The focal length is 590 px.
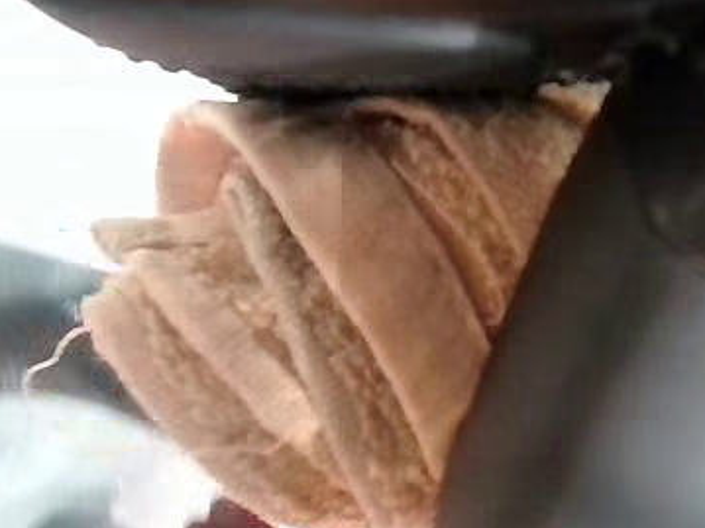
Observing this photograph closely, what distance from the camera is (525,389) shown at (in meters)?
0.062

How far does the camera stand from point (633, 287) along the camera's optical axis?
5.2 cm

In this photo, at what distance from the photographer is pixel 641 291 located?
5.2 centimetres

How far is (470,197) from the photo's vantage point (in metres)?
0.074

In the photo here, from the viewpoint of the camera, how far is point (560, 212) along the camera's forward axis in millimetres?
61

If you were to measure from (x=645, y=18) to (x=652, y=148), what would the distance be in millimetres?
12

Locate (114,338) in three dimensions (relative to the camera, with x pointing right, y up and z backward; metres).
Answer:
(-0.034, -0.011, -0.095)

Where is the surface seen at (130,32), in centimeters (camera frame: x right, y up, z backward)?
(-2.1, 2.3, -6.5)

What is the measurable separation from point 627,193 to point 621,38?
15 millimetres

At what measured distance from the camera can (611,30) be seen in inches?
2.13

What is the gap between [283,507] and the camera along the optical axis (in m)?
0.089

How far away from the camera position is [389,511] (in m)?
0.081
